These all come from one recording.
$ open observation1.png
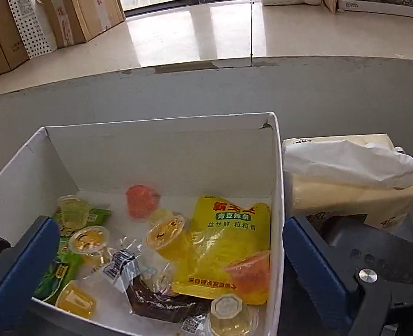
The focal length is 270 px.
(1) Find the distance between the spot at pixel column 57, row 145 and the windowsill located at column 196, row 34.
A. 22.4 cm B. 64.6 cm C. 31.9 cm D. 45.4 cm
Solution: C
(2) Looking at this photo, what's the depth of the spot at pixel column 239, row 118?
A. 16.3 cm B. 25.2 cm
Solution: B
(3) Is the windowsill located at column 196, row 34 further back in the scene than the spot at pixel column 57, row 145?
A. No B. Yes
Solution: B
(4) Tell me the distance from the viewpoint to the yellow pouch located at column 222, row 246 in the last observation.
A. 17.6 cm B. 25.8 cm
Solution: B
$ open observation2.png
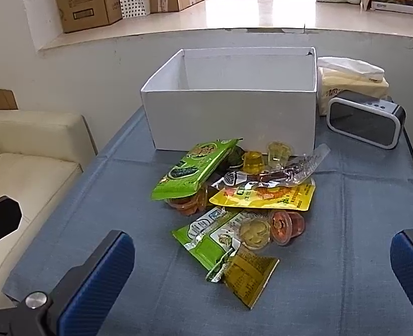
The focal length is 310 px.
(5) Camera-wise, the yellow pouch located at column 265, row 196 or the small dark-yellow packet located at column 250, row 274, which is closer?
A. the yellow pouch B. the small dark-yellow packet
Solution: B
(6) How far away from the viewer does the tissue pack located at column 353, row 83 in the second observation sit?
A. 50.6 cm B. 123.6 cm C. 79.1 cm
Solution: A
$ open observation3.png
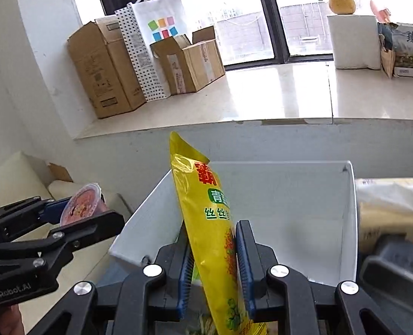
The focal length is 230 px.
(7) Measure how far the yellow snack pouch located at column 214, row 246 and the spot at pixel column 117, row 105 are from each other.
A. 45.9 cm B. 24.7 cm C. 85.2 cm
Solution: C
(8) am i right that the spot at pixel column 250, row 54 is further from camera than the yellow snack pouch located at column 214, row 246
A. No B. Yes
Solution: B
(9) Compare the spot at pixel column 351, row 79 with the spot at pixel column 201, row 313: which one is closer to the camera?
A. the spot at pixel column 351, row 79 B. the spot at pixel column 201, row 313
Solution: B
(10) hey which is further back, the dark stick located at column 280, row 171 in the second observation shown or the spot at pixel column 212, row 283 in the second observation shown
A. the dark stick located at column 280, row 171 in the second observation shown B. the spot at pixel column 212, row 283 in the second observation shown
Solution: A
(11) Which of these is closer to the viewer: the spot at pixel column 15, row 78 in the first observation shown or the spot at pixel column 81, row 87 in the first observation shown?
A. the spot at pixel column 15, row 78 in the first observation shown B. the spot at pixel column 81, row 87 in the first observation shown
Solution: B
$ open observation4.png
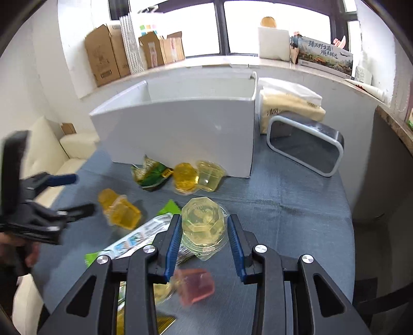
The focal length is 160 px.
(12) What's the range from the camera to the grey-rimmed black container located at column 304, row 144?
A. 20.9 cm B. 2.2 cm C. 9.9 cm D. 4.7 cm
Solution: A
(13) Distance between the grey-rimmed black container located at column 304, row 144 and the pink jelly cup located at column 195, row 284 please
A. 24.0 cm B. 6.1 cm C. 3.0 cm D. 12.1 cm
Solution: A
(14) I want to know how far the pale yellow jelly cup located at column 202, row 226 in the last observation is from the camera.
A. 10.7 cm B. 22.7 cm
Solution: A
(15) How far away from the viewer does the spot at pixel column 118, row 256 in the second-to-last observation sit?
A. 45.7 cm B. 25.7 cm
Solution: B
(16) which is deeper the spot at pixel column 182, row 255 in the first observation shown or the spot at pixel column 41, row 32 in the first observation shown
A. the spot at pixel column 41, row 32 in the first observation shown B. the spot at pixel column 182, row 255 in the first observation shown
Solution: A
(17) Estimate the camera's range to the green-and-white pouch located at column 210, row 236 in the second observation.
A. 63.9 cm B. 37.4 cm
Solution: B
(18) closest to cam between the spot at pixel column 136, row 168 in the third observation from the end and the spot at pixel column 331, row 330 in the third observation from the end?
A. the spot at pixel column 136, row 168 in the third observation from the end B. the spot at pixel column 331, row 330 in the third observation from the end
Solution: B
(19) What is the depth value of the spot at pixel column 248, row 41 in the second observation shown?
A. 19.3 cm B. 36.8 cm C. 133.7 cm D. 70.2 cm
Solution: D
